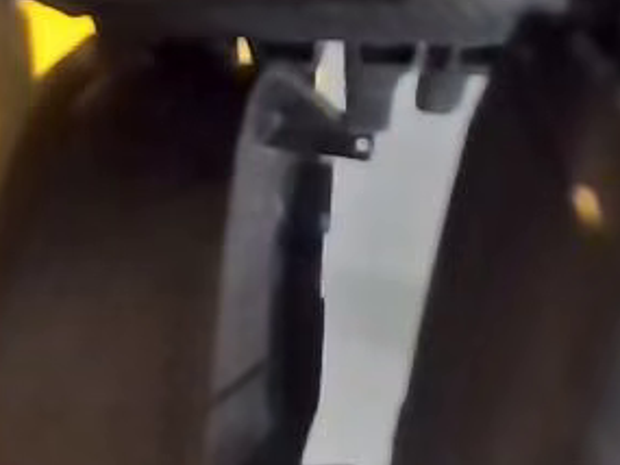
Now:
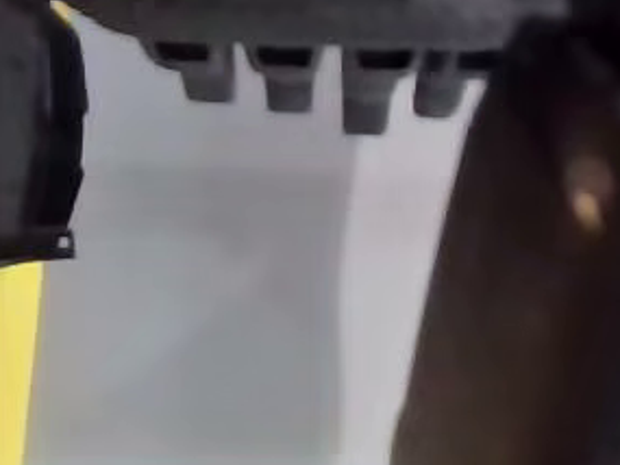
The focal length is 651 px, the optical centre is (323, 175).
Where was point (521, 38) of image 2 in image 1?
on the gripper
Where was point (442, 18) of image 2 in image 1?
on the gripper
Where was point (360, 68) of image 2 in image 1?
on the gripper
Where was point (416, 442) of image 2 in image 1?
on the gripper
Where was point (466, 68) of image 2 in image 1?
on the gripper
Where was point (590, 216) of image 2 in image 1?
on the gripper
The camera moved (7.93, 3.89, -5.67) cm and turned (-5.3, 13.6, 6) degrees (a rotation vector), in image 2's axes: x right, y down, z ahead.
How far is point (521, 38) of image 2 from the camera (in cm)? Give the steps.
Match in image 1: it moves with the camera, so can't triangulate
Depth: about 5.9 cm
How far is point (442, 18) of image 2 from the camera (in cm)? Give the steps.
Match in image 1: it moves with the camera, so can't triangulate
Depth: about 6.4 cm
